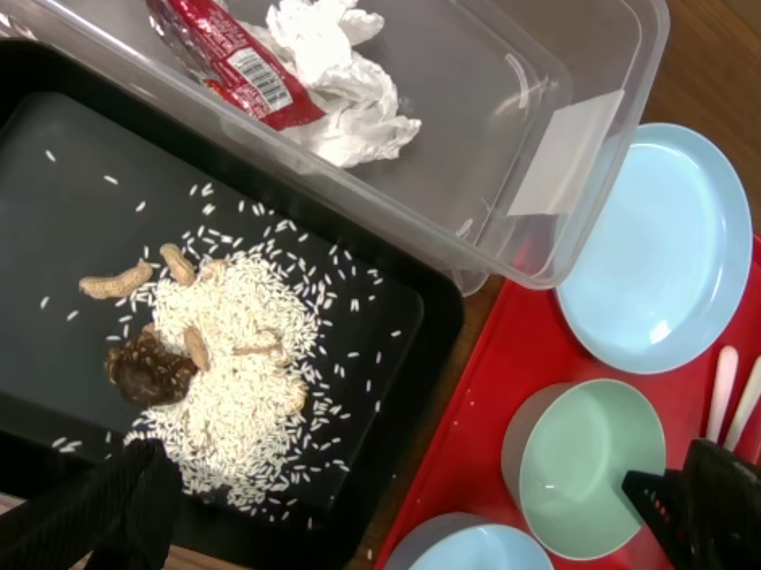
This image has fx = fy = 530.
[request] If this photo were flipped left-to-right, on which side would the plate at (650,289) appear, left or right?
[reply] Left.
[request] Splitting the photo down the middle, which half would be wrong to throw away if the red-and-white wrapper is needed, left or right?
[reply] Left.
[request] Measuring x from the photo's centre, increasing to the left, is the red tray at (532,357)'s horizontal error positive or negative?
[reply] Negative.
